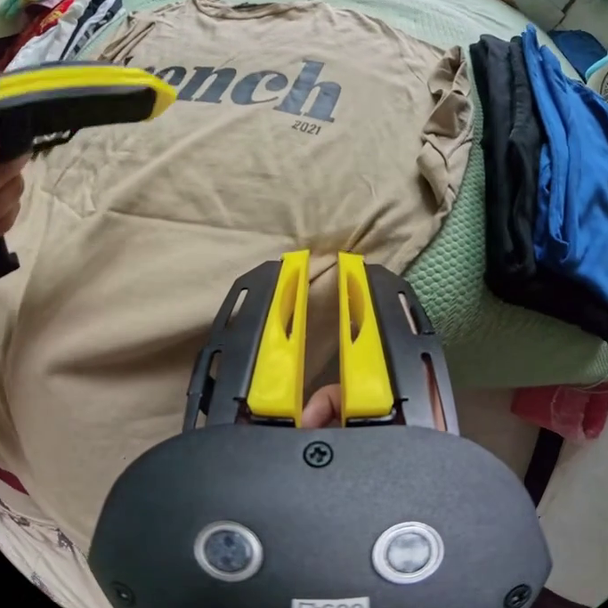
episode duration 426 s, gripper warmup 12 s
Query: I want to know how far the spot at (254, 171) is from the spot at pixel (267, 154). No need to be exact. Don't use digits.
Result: two centimetres
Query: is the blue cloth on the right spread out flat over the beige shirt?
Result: No, it's folded up off to the side of the shirt.
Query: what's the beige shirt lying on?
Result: a light green textured cover
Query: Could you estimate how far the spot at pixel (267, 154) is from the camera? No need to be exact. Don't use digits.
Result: seventeen centimetres
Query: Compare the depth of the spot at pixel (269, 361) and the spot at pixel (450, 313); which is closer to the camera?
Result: the spot at pixel (269, 361)
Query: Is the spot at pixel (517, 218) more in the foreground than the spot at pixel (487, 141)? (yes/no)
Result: yes
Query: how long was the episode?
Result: 426 s
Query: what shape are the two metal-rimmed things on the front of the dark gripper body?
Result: round
